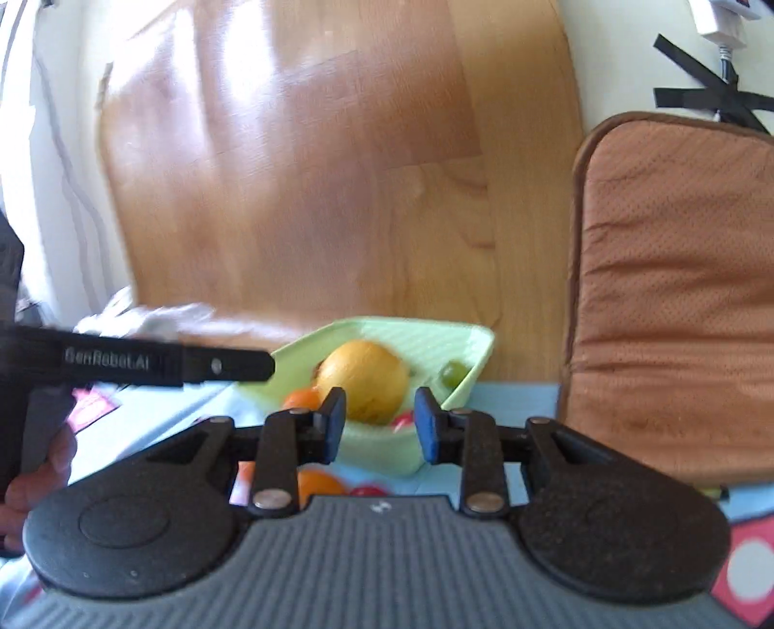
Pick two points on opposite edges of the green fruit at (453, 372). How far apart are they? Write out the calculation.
Real size ≈ 2.7 cm
Edges: (442, 386), (463, 362)
Size in pixels = √((463 − 442)² + (386 − 362)²) = 32 px
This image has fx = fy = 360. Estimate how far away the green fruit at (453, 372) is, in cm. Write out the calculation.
Distance from the camera = focal length × real size / size in pixels = 360 × 2.7 / 32 = 30.4 cm
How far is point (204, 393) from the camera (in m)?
0.355
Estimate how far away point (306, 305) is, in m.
0.429
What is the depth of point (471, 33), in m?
0.216
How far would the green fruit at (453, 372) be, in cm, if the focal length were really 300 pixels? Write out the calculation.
Distance from the camera = focal length × real size / size in pixels = 300 × 2.7 / 32 = 25.3 cm
